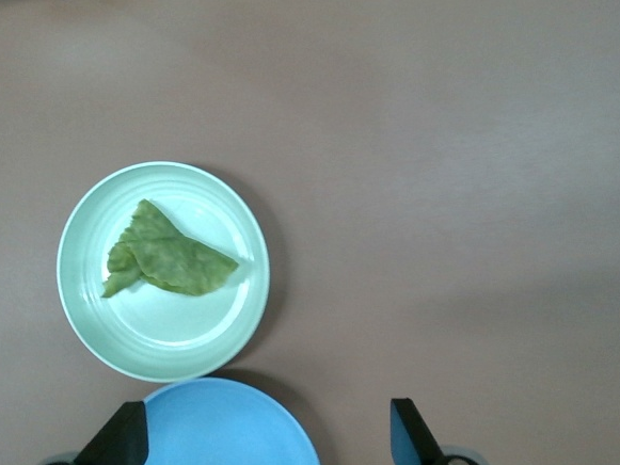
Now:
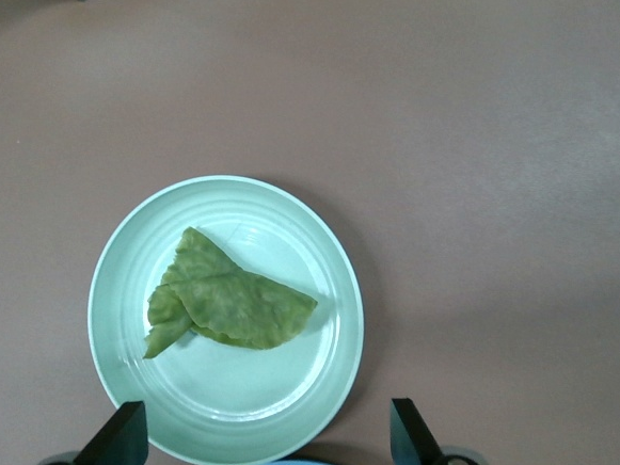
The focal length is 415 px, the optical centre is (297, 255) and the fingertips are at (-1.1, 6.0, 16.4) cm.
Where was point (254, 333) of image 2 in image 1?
[188, 283]
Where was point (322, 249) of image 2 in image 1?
[245, 224]
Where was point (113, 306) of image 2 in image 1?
[78, 257]
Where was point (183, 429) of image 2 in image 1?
[128, 353]
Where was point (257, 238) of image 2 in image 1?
[196, 212]
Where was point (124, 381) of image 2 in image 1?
[84, 315]
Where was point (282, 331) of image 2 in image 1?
[209, 283]
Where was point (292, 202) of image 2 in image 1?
[223, 187]
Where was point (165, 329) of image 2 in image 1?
[120, 276]
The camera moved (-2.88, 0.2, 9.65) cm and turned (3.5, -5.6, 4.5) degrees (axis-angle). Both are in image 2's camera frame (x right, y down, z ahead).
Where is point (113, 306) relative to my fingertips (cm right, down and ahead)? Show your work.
In image 1: (78, 257)
Lens distortion: small, but there's too little parallax to triangulate reliably
Depth by eye ~ 30.6 cm
Right of the camera = (x - centre x) * depth / focal length = (113 - 297) * 30.6 / 415 = -13.6 cm
Down from the camera = (y - centre y) * depth / focal length = (306 - 255) * 30.6 / 415 = 3.8 cm
Offset = (right, down, depth) - fingertips = (-13.6, 3.8, 30.6) - (-1.1, 6.0, 16.4) = (-12.5, -2.2, 14.2) cm
Is that point where the fingertips would close? no
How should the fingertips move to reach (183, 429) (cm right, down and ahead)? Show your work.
In image 1: (128, 353)
Lens distortion: small
Without the rotation = (128, 353) rotated by (-3.5, 5.6, -4.5) degrees = (180, 388)
Disparity in y = 388 - 429 = -41 px
Pixels from centre = 388 - 255 = 133 px
Depth = (focal length * move down - pixels from centre * move ahead) / disparity = (415 * 0.2 - 133 * 9.65) / (-41) = (83 - 1283.45) / (-41) = -1200.45 / (-41) = 29.3 cm
Right of the camera = (x - centre x) * depth / focal length = (183 - 297) * 29.3 / 415 = -8.0 cm
Down from the camera = (y - centre y) * depth / focal length = (429 - 255) * 29.3 / 415 = 12.3 cm
Offset = (right, down, depth) - fingertips = (-8.0, 12.3, 29.3) - (-1.1, 6.0, 16.4) = (-6.9, 6.3, 12.9) cm
Is that point where the fingertips would close? no
